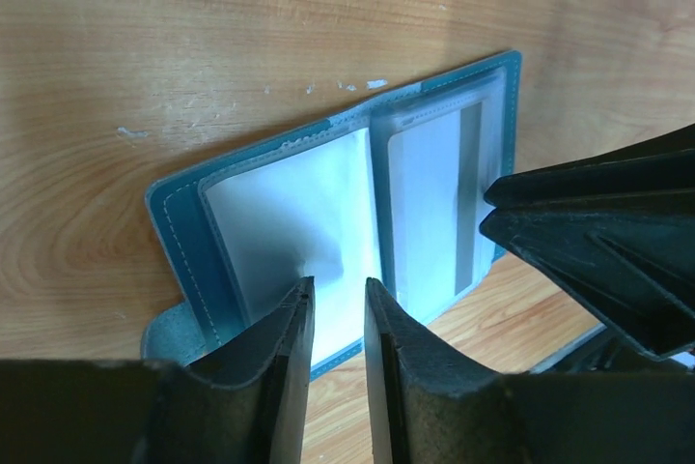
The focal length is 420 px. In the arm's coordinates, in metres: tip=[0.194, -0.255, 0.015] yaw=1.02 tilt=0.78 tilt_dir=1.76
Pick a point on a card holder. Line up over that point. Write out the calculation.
Card holder: at (344, 203)
Where the gripper would land: (330, 280)
Offset right in the picture ≈ 0.005 m
Offset up in the picture ≈ 0.029 m
Picture right, in the arm's axes = (cos(yaw), sin(yaw)) = (cos(1.02), sin(1.02)) = (0.523, 0.852)
Picture up, in the arm's axes = (-sin(yaw), cos(yaw)) = (-0.852, 0.523)
Move = offset right · picture right + offset up · picture up = 0.005 · (0.523, 0.852) + 0.029 · (-0.852, 0.523) = (-0.022, 0.019) m
Target = tip + move = (0.194, -0.255) + (-0.022, 0.019) = (0.172, -0.236) m
Length of the move = √((-0.022)² + 0.019²) = 0.029 m
Lined up to begin with (within 0.02 m)? 0.029 ≥ 0.02, so no
